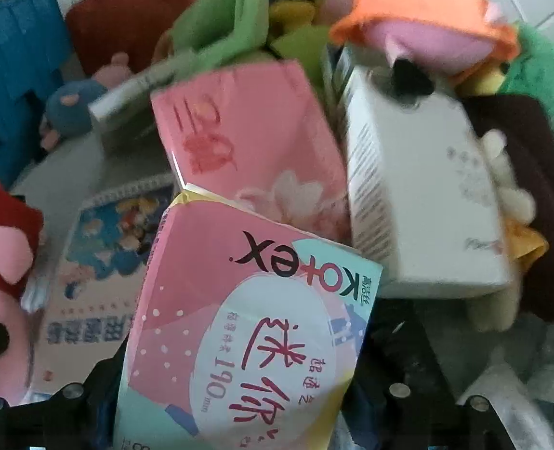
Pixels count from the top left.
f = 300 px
- Is it pixel 371,190 or pixel 375,430 that's farther from the camera?
= pixel 371,190
- Where along the depth axis is pixel 348,413, counting from the camera? Report lengths in centimetres. Number only.
= 8.0
- What's the depth of pixel 301,317 in this frame? Report lengths in centimetres. Number only.
= 8.0
- How much distance separates the camera from pixel 339,98? Report lengths in centimetres. Number only.
= 15.9
- Checking: how far is pixel 339,98 from pixel 385,224? Report lengths in centimetres. Number only.
= 8.9
- Camera distance of pixel 265,324? Report lengths in centimetres. Number only.
= 7.6
- I'd like the distance from the camera to pixel 385,224. Report lengths in centimetres. Number only.
= 10.7
- Work out how far pixel 348,413 is from pixel 375,430. Report lengths in centimetres. Number only.
= 2.1
